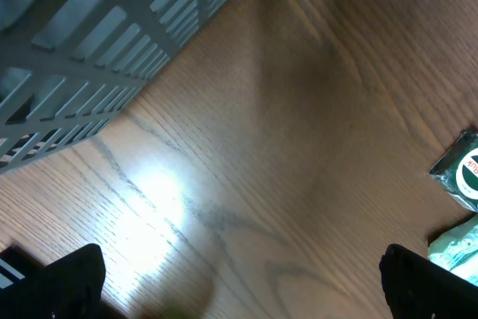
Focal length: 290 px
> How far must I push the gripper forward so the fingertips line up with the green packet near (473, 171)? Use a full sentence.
Depth-wise, along the approach, the green packet near (473, 171) lies in front of the fingers by 0.192 m.
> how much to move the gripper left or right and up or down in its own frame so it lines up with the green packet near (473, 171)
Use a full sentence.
The alignment correction needed for the green packet near (473, 171) in the gripper's frame is 0.244 m right and 0.069 m down.
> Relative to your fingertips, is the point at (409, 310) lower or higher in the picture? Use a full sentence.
In the picture, the point at (409, 310) appears lower than the fingertips.
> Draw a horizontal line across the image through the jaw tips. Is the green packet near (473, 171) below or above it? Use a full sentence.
The green packet near (473, 171) appears above the jaw tips in the image.
